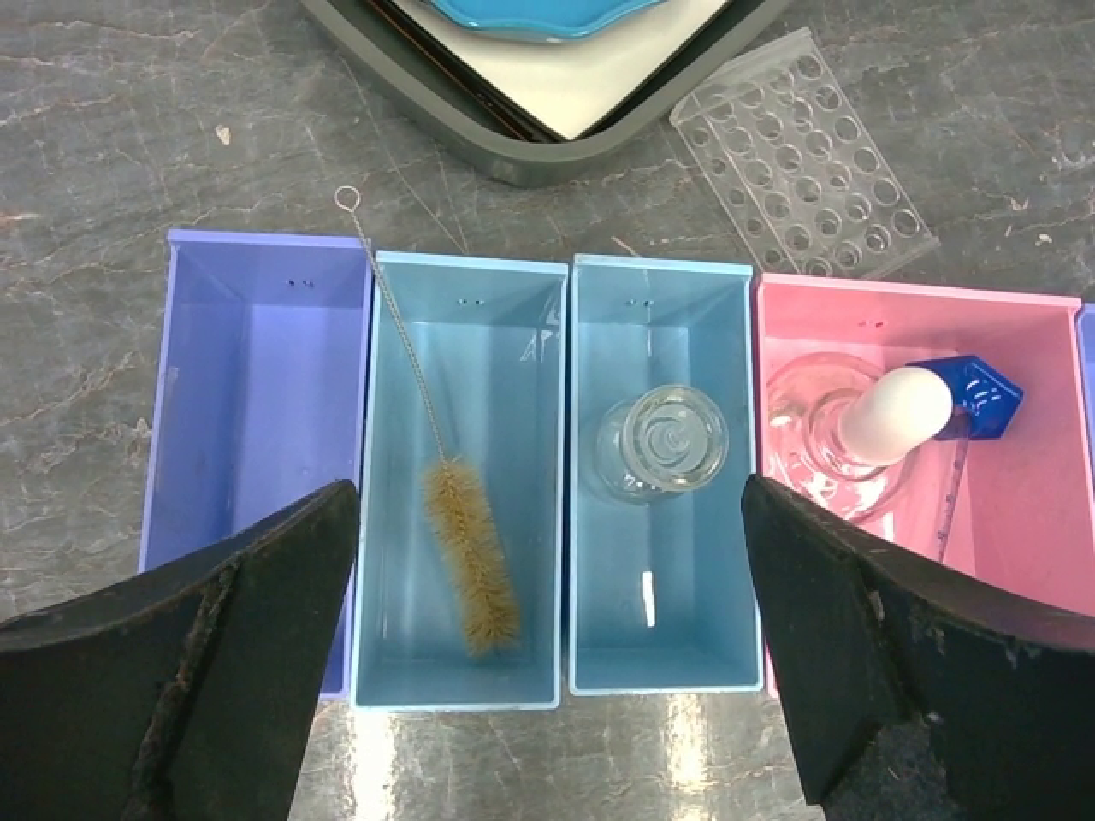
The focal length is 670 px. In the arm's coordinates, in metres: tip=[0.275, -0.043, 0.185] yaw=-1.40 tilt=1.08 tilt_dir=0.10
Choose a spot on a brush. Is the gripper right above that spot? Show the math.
Brush: pixel (457, 505)
Where the gripper would land: (509, 524)
Gap right in the image ≈ -0.023 m
Gap up in the image ≈ 0.007 m
Image right, in the arm's axes = (cos(yaw), sin(yaw)) = (cos(-1.40), sin(-1.40)) = (0.170, -0.985)
Image up, in the arm's axes = (-sin(yaw), cos(yaw)) = (0.985, 0.170)
Move = gap right × image right + gap up × image up = -0.023 × (0.170, -0.985) + 0.007 × (0.985, 0.170) = (0.003, 0.024) m
Target = tip + move = (0.275, -0.043) + (0.003, 0.024) = (0.278, -0.019) m
Distance to move = √(0.003² + 0.024²) = 0.024 m
Lined up (within 0.02 m)? 0.024 ≥ 0.02, so no
